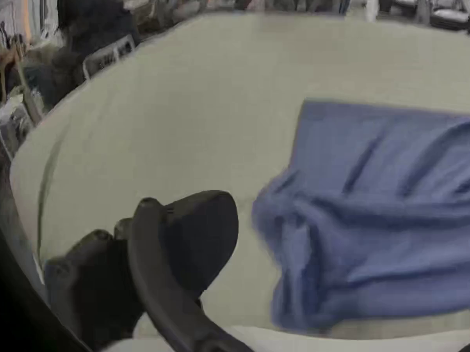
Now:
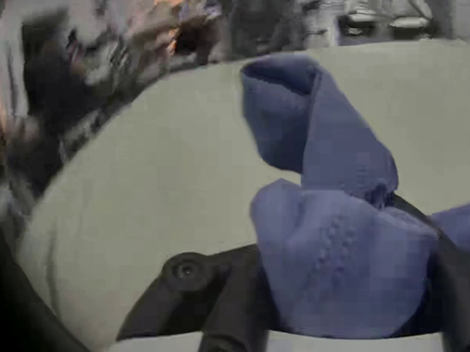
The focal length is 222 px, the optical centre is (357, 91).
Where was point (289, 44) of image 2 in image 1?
[329, 10]
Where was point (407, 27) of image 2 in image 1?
[448, 18]
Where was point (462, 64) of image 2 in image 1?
out of view
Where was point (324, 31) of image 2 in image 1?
[366, 3]
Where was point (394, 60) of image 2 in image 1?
[428, 45]
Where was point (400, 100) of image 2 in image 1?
[427, 84]
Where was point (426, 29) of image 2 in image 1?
[466, 25]
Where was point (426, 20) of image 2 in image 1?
[468, 16]
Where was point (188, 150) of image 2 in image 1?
[214, 87]
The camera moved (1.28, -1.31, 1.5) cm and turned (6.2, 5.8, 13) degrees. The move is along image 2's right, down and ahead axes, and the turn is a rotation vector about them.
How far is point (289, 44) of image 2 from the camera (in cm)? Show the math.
Same point in image 1: (329, 10)
Lens distortion: small
Without the rotation = (329, 10) rotated by (-6.2, -5.8, -13) degrees = (292, 45)
Parallax in x = 292 - 289 = 3 px, too small to triangulate
Estimated depth ~ 133.0 cm
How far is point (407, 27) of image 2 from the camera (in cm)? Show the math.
Same point in image 1: (448, 18)
Lens distortion: too large to triangulate
Estimated depth ~ 288.2 cm
